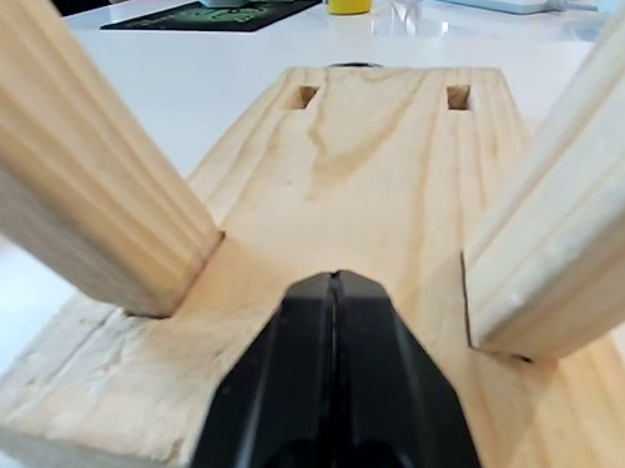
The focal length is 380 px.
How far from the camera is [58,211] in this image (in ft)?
0.261

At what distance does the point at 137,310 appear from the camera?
104 mm

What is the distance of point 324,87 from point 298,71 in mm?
32

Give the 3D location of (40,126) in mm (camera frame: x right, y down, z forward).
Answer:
(-53, -20, 78)

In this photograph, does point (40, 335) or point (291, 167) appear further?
point (291, 167)

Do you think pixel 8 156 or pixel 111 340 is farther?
pixel 111 340

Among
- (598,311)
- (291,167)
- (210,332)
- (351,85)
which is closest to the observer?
(598,311)

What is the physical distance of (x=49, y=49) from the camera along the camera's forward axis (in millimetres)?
80

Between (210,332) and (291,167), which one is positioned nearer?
(210,332)

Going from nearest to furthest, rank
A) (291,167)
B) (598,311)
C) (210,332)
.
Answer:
(598,311) < (210,332) < (291,167)

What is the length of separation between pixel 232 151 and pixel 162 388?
11.1 cm

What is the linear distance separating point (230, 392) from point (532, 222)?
66mm

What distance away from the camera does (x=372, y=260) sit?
0.114 meters

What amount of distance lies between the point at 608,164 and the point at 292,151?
0.402 ft

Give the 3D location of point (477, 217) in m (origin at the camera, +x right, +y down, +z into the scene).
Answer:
(0.055, -0.005, 0.125)

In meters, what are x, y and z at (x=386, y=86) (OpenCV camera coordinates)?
(0.041, -0.080, 0.216)

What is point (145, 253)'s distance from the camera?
9.5 centimetres

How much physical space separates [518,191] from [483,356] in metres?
0.039

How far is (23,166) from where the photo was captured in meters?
0.075

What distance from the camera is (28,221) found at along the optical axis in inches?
3.24

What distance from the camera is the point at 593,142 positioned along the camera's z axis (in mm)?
65

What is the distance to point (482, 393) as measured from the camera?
3.16 inches

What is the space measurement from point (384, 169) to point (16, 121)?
114 mm
